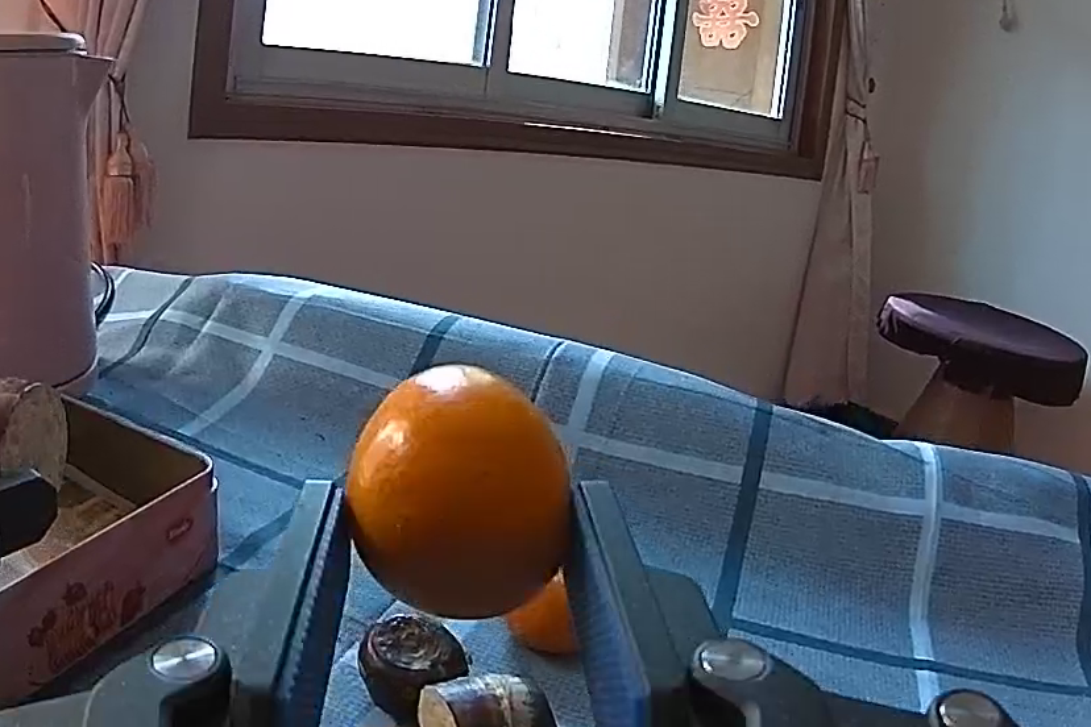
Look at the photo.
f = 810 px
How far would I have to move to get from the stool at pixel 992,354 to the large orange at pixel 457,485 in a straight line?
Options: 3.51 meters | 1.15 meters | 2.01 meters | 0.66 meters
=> 2.01 meters
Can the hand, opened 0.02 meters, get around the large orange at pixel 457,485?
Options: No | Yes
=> No
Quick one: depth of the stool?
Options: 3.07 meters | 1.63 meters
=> 1.63 meters
